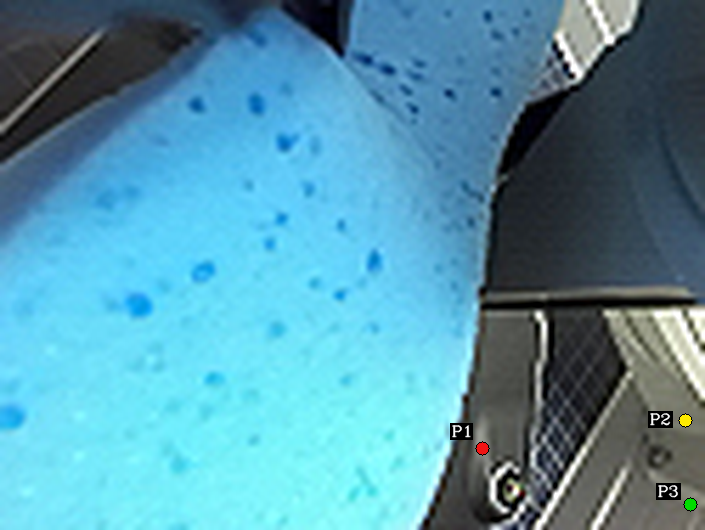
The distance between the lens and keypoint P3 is 80 cm.
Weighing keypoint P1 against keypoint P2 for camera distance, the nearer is keypoint P1.
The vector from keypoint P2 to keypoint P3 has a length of 14 cm.
